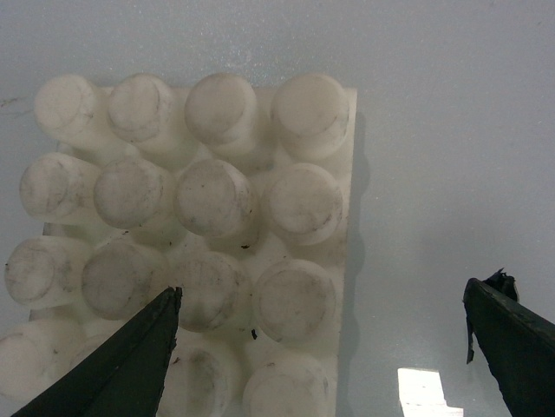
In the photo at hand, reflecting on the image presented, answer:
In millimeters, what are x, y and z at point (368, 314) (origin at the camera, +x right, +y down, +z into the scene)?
(37, 41, 140)

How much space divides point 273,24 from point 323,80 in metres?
0.060

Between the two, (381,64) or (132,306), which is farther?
(381,64)

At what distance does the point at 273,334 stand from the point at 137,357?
0.045 metres

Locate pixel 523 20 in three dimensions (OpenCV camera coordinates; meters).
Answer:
(0.103, -0.081, 0.144)

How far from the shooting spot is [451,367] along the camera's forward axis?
0.132m

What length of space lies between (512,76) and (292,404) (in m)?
0.153

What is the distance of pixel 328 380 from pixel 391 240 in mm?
60

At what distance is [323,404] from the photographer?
0.348 feet

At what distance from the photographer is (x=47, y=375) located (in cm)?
12.3

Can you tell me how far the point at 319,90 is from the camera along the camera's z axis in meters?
0.124

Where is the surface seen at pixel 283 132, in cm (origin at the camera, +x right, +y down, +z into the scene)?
(0.2, -2.9, 12.7)

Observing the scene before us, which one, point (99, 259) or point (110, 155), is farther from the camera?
point (110, 155)

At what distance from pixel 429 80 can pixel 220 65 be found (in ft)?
0.314

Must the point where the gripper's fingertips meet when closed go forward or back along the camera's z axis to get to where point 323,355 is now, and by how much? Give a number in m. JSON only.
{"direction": "forward", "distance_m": 0.021}

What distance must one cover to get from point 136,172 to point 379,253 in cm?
10.0

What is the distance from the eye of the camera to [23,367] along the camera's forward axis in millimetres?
126

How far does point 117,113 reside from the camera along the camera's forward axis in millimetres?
131

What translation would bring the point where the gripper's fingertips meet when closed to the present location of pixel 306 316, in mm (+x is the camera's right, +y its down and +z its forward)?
(1, 10, 8)

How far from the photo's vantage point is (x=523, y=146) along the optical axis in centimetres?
13.8

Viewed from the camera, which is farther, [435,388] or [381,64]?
[381,64]

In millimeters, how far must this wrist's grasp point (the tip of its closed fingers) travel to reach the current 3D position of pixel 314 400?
35

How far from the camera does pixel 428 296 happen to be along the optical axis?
5.38 inches

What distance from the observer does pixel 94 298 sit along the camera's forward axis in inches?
4.78

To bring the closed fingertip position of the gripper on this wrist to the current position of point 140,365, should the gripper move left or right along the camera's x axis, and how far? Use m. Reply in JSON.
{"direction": "left", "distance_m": 0.039}
